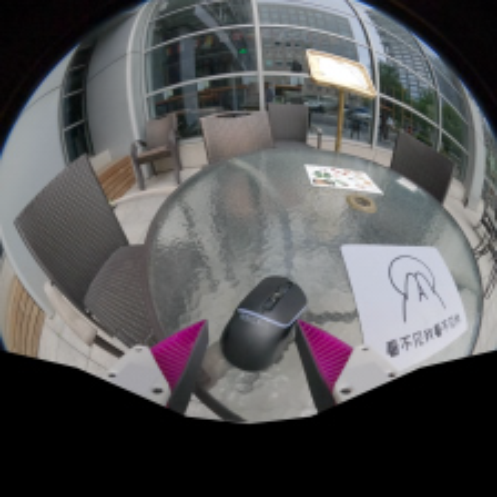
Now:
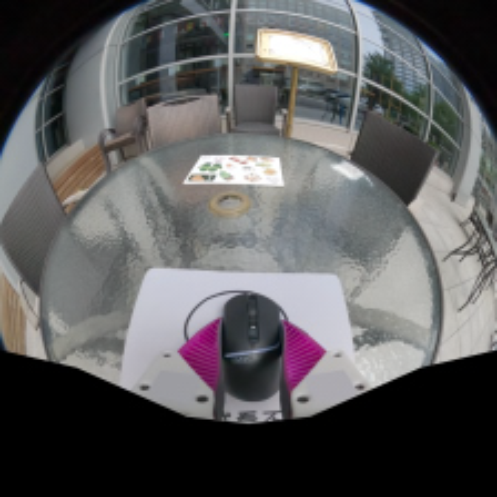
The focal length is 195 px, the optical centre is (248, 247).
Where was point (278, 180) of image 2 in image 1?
[377, 190]
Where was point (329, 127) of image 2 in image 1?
[357, 145]
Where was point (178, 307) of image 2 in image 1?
[379, 270]
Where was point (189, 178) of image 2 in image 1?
[313, 181]
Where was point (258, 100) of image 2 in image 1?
[291, 119]
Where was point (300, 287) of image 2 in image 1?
[426, 254]
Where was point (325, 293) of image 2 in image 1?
[435, 257]
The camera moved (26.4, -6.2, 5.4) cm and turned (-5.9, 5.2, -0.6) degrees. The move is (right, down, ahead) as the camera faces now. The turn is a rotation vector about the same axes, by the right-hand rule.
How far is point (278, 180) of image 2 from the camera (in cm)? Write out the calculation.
Same point in image 1: (377, 190)
Lens distortion: too large to triangulate
Depth ≈ 40.6 cm
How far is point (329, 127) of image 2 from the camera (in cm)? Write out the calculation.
Same point in image 1: (357, 145)
Lens distortion: too large to triangulate
Depth ≈ 227.5 cm
